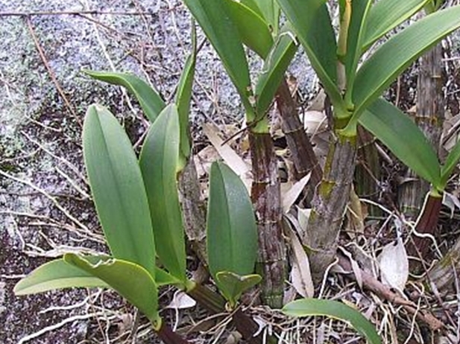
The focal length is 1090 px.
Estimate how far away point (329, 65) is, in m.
0.849
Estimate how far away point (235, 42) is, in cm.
86.2
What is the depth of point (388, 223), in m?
1.029
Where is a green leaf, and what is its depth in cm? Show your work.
Position in the image: (164, 190)
Endpoints: (162, 110), (171, 274)
Size in the image = √((171 - 162)² + (274 - 110)²) = 164 px
Real size ≈ 13.2 cm
Distance = focal length · real size / size in the image = 1090 · 13.2 / 164 = 87.7 cm
